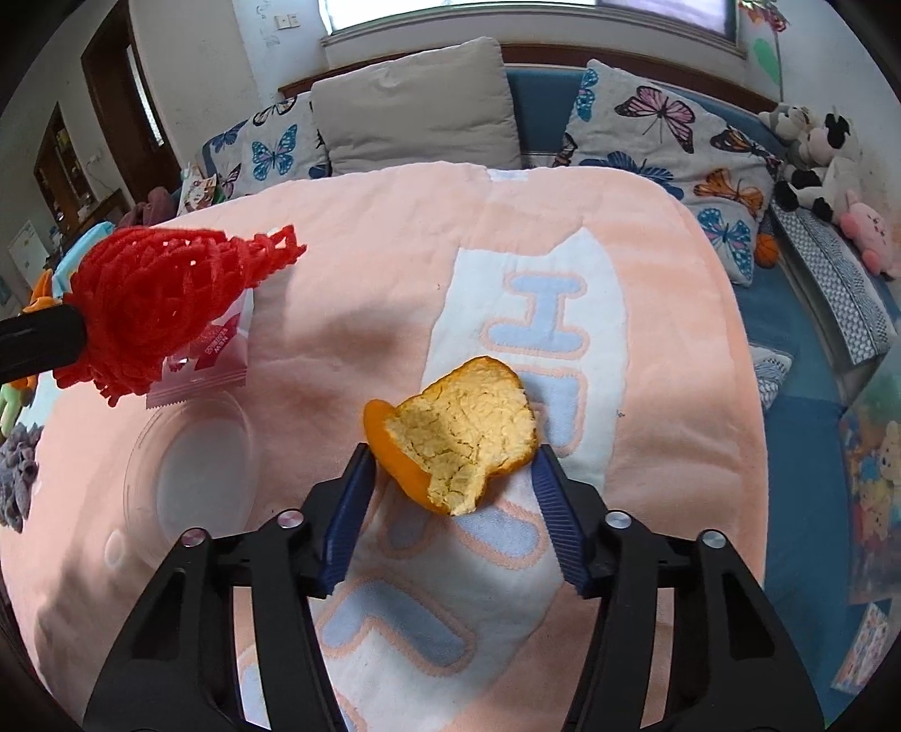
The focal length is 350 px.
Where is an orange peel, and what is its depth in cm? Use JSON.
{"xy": [456, 434], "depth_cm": 11.5}
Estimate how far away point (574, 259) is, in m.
0.189
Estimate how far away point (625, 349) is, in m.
0.146
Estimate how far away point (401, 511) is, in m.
0.117
